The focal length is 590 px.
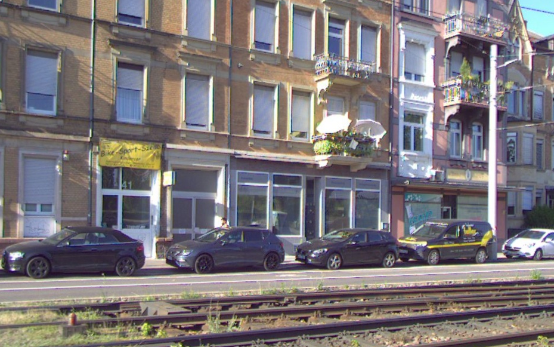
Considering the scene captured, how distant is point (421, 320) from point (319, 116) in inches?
774

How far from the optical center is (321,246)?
70.8 feet

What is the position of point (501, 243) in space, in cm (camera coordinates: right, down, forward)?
(1110, 338, 2979)

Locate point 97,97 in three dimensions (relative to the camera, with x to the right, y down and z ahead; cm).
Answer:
(-679, -274, 2197)

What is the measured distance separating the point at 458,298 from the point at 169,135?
15325 mm

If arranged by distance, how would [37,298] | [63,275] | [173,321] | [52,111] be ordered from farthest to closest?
[52,111]
[63,275]
[37,298]
[173,321]

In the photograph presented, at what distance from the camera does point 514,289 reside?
12281 millimetres

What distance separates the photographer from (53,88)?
21235 mm

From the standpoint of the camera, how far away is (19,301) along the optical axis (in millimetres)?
9513

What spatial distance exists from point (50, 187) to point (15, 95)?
3295mm

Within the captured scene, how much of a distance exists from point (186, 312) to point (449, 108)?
26277mm

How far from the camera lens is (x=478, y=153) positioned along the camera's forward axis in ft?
112

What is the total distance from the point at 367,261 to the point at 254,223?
31.7 ft

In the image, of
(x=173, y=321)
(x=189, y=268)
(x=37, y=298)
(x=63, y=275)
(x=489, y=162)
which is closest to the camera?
(x=173, y=321)

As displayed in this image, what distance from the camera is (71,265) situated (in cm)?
1685

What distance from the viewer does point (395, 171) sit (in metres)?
30.3

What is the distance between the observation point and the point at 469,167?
33.4 m

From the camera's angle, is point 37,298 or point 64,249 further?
point 64,249

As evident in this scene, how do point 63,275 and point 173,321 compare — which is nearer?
point 173,321

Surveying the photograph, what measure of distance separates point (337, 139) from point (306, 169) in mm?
1913

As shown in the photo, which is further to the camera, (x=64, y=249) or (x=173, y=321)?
(x=64, y=249)

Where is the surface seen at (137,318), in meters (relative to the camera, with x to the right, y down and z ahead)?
(-1.89, 1.88, 7.73)

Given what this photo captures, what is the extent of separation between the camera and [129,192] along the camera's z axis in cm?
2268
